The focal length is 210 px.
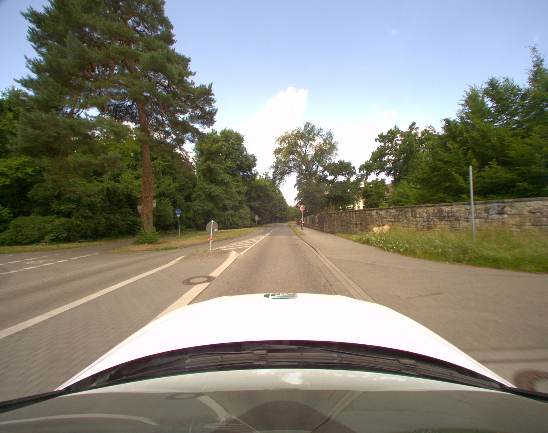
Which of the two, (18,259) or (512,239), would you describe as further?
(18,259)

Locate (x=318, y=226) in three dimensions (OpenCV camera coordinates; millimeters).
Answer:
(5190, 1461, 26516)

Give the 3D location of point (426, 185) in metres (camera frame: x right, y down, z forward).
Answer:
(10.97, -2.15, 15.14)

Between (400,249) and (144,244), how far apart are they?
1607cm

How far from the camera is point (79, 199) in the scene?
18151mm

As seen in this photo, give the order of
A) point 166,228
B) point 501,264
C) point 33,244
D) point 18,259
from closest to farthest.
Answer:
point 501,264, point 18,259, point 33,244, point 166,228

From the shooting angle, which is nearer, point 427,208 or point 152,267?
point 152,267

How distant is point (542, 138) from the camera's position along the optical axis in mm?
9067

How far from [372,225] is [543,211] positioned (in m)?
7.24

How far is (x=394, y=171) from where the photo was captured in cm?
5126

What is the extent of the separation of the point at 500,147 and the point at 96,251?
23.5 metres

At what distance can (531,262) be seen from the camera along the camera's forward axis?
5.05 metres

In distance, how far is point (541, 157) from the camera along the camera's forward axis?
10.1 meters

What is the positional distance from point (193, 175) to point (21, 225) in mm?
14739

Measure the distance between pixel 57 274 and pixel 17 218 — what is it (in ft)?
68.9

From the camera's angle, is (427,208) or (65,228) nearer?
(427,208)

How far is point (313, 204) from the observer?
46.2 metres

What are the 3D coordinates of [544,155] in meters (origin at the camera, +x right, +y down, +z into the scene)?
(11.37, -2.52, 8.75)

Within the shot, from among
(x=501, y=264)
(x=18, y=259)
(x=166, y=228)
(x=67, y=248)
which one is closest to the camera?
(x=501, y=264)

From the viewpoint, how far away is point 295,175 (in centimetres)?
4820

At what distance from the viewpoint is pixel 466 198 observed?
10.8m

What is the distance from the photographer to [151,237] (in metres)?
15.1

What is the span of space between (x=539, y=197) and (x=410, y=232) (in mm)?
4865
